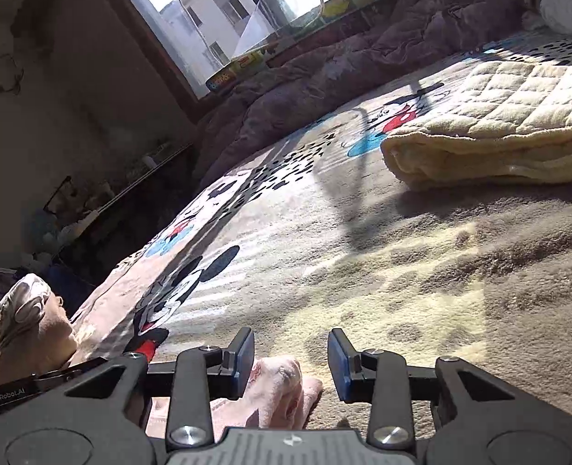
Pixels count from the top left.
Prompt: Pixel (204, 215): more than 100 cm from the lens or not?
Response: no

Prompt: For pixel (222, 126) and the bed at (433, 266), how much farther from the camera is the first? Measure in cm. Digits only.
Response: 133.0

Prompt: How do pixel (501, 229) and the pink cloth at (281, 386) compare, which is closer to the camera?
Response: pink cloth at (281, 386)

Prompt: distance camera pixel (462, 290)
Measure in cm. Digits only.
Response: 16.8

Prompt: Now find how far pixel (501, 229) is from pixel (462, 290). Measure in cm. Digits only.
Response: 5.3

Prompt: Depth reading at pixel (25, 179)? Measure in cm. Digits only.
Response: 156.3

